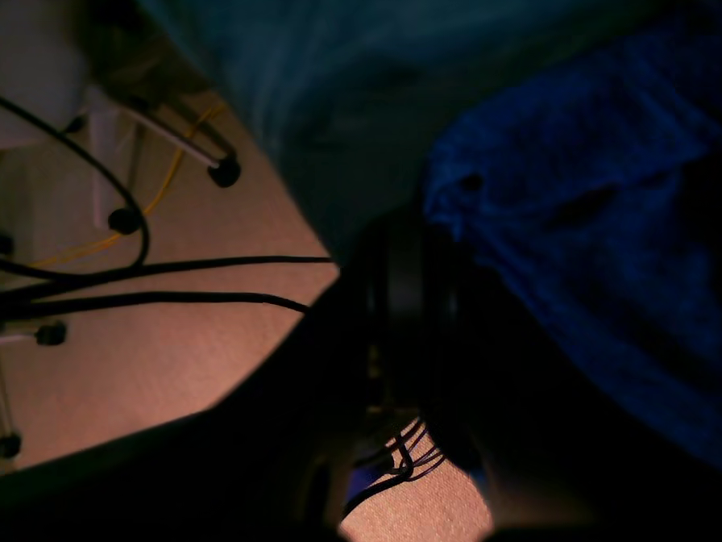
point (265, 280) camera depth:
1.156 meters
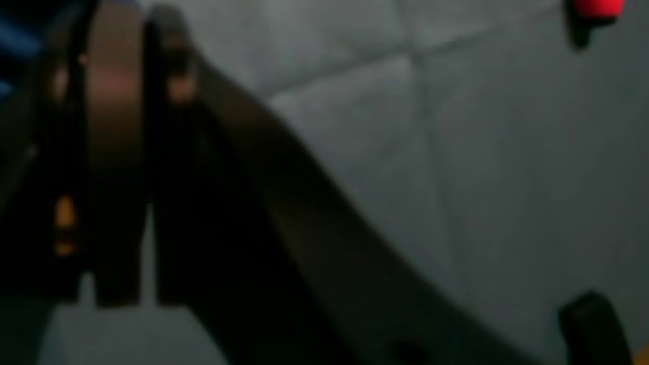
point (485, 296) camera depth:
0.329 meters
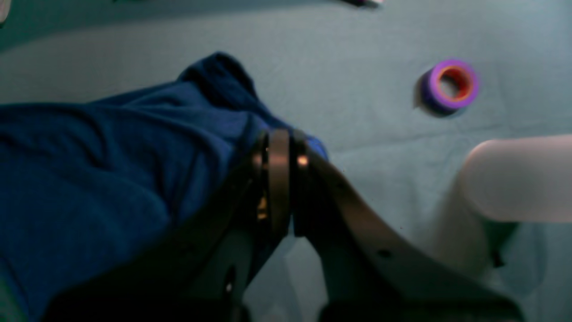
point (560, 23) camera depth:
0.281 meters
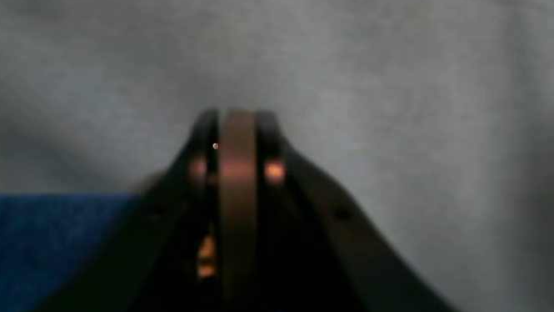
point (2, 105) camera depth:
0.117 meters
